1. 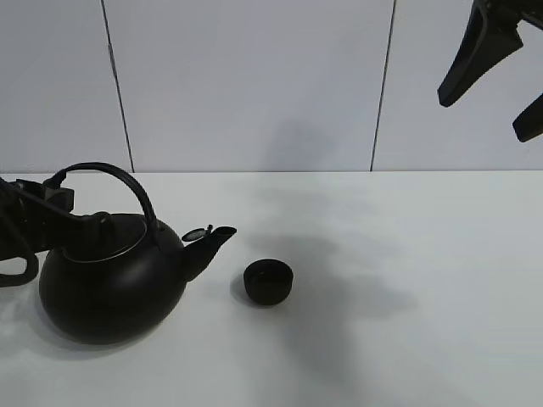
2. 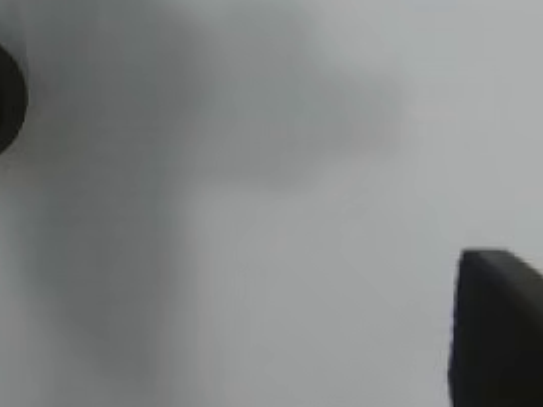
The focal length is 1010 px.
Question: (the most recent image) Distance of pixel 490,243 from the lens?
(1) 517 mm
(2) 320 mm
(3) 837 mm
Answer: 2

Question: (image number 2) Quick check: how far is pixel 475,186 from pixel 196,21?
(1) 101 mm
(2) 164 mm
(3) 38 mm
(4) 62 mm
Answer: 1

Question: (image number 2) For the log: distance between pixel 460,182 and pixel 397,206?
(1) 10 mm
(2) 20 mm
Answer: 2

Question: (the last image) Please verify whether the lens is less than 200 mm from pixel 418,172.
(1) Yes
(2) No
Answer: 2

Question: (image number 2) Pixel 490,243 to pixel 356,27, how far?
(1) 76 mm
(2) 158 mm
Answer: 1

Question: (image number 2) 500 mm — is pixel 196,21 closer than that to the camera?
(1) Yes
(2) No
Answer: 1

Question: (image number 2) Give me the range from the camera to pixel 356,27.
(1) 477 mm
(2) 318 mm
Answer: 2

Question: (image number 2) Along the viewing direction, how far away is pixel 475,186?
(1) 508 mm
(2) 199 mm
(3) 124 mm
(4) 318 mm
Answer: 4

